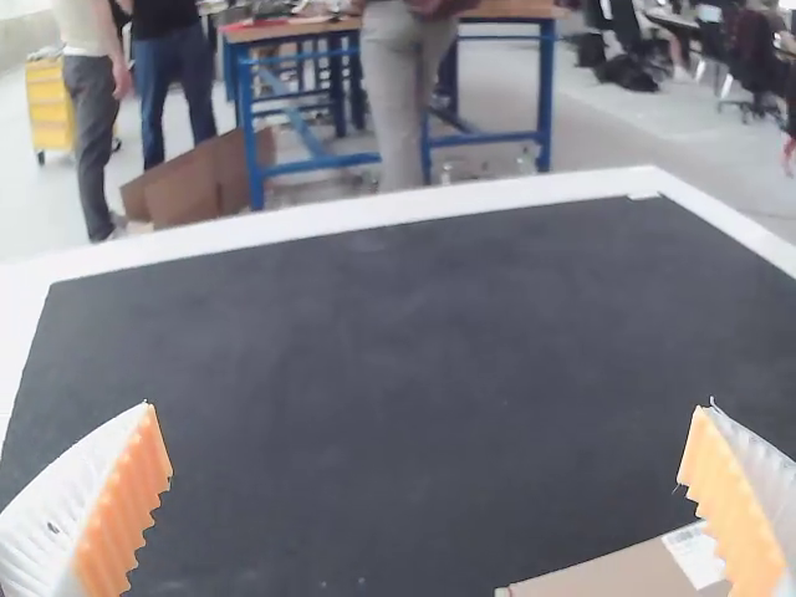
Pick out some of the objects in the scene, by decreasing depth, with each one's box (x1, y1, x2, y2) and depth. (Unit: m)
1. black bag: [577, 32, 606, 68]; 5.999 m
2. black bag: [595, 53, 659, 92]; 5.718 m
3. black office chair: [611, 0, 670, 80]; 5.640 m
4. blue metal workbench: [223, 9, 560, 210]; 4.810 m
5. yellow tool cart: [26, 50, 75, 165]; 3.916 m
6. brown cardboard box: [121, 128, 276, 229]; 2.863 m

